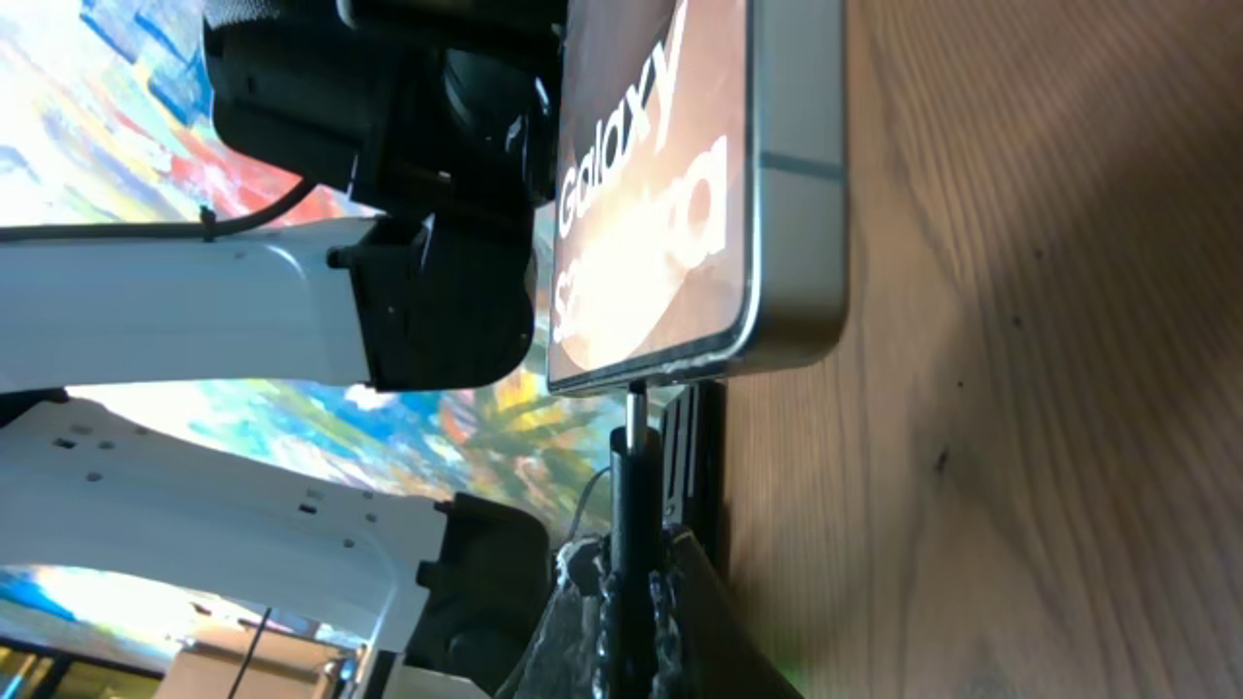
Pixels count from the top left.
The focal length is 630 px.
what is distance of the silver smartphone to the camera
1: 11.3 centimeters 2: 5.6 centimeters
2
